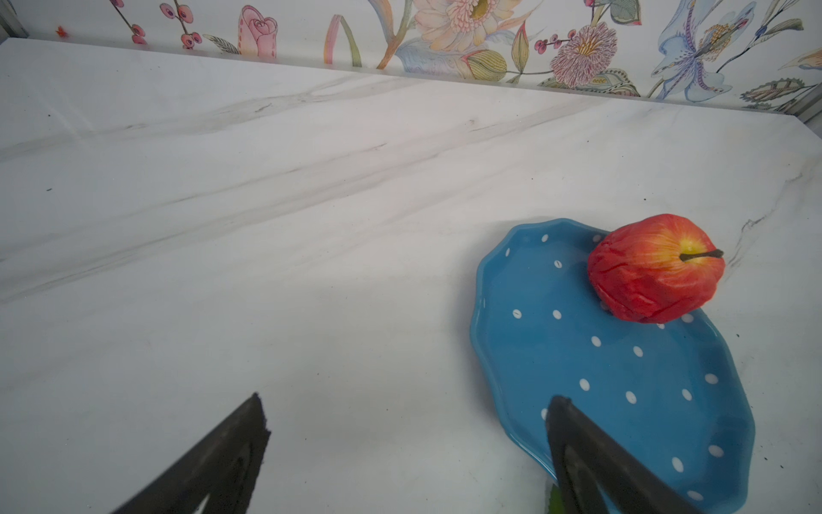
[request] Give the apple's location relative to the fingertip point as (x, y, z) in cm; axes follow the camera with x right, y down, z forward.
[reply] 15.4, -4.2, 8.3
